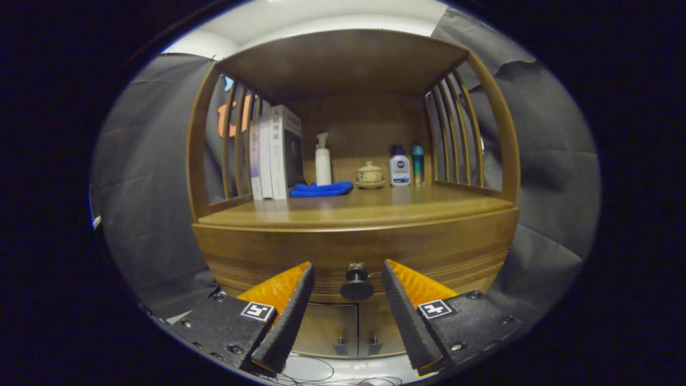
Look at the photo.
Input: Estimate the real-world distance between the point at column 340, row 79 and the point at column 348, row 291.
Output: 551 millimetres
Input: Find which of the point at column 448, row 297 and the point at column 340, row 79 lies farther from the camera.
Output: the point at column 340, row 79
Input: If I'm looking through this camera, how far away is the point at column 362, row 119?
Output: 516 millimetres
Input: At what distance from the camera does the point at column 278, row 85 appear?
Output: 374 millimetres
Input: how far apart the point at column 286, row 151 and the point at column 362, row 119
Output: 280 millimetres
